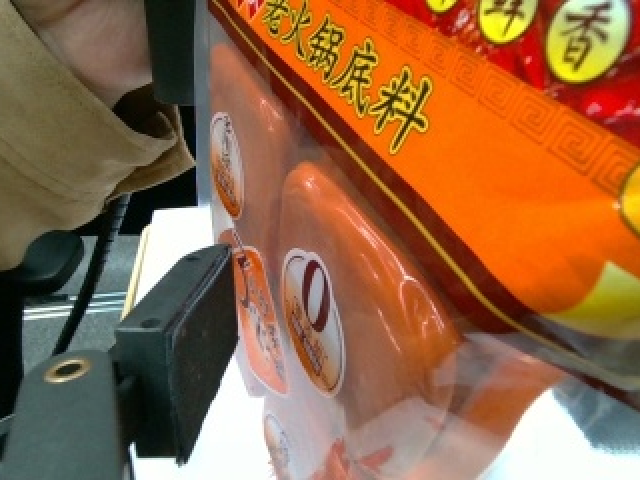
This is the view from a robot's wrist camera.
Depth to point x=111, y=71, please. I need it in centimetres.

Close to 22 centimetres.

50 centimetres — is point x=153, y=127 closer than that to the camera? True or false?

True.

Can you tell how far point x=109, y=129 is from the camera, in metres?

I'd say 0.24 metres.

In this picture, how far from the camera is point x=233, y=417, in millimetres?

Estimated at 287 millimetres.

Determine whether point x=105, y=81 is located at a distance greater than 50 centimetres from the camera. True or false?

False.

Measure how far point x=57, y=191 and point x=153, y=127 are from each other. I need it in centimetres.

Estimated: 7 centimetres.

